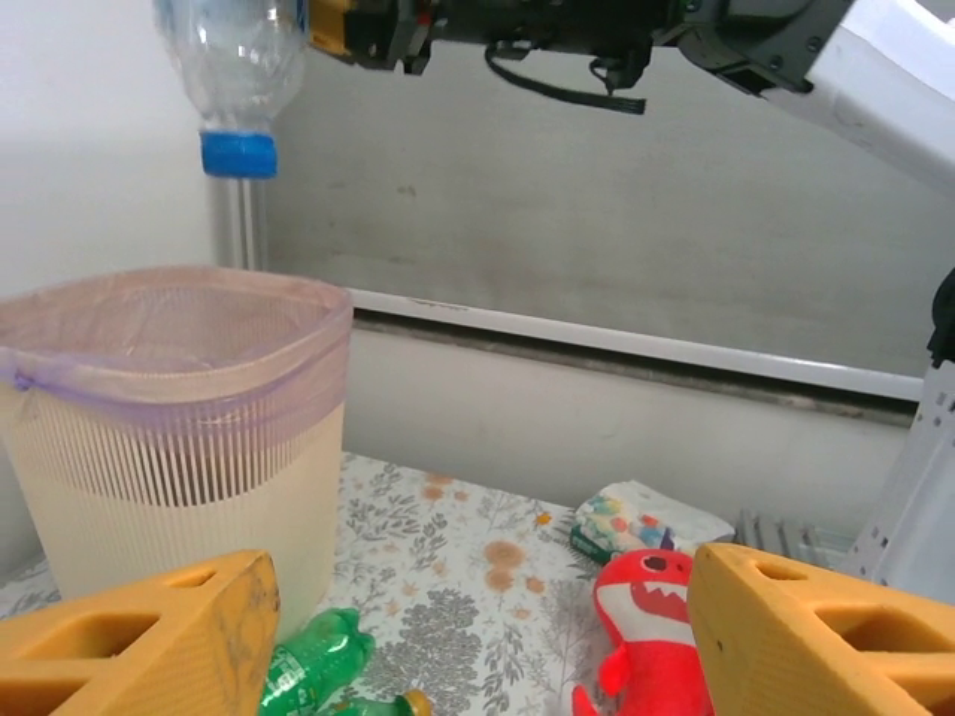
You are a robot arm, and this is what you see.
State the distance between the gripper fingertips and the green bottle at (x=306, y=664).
about 0.435 m
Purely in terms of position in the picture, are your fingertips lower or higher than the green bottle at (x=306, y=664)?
higher
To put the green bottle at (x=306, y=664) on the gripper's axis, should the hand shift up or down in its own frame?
down
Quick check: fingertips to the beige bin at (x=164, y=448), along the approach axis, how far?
about 0.250 m
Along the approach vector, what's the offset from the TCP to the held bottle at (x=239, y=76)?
about 0.216 m
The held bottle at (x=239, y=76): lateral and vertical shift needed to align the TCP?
0.107 m left, 0.074 m up
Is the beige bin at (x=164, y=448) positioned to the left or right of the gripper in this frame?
left
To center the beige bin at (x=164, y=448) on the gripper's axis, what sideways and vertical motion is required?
0.206 m left, 0.147 m down
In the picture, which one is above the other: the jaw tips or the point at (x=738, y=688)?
the jaw tips
